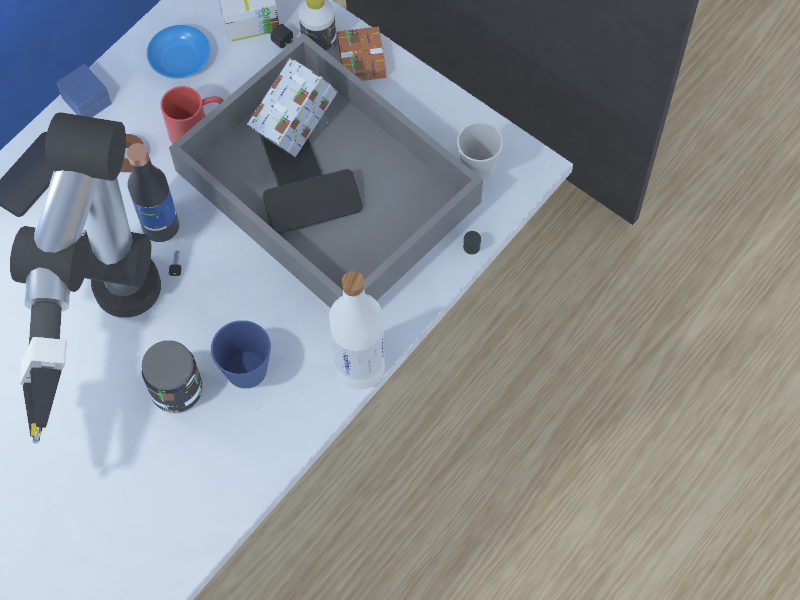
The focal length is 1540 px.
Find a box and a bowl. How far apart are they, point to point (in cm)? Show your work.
Box: at (292, 107), depth: about 243.2 cm
Bowl: at (178, 51), depth: about 260.9 cm
Difference across the image: about 23.6 cm
Depth difference = 260.9 - 243.2 = 17.7 cm
Distance = sqrt(difference across the image^2 + depth difference^2) = sqrt(23.6^2 + 17.7^2) = 29.5 cm
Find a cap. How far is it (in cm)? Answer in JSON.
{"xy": [472, 242], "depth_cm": 242.2}
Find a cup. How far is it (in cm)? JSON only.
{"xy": [480, 148], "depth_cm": 250.2}
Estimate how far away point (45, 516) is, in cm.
227.0
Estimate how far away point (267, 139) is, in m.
2.526
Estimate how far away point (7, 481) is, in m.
2.294
